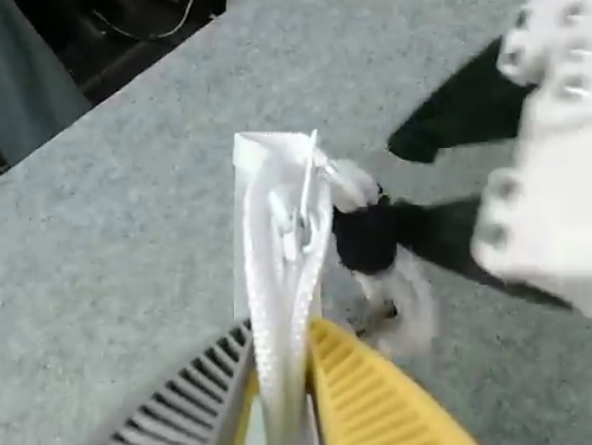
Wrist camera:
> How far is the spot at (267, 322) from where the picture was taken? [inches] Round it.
4 in
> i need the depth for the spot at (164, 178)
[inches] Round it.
18 in
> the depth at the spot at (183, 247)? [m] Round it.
0.43 m
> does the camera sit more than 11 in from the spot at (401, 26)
Yes
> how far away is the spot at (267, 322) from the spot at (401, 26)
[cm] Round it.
44 cm
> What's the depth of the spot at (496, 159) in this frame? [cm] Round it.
41 cm
